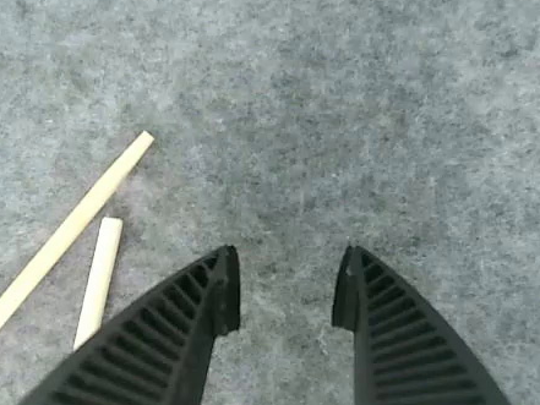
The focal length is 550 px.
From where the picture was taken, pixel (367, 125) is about 14.7 centimeters away.
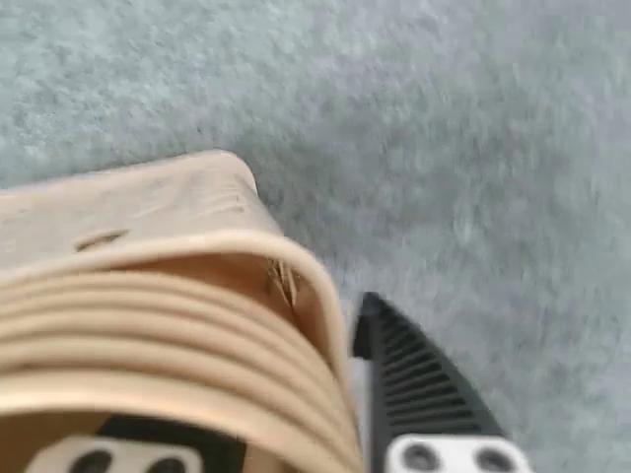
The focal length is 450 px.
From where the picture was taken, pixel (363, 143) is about 22.5 centimeters away.
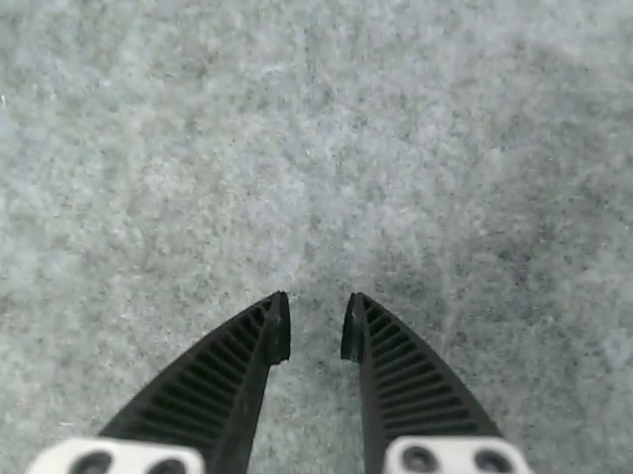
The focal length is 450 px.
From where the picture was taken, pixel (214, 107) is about 14.5 centimeters away.
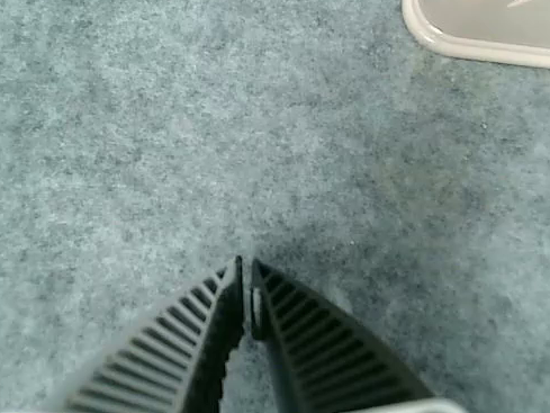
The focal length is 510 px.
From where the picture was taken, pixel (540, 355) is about 15.4 centimeters away.
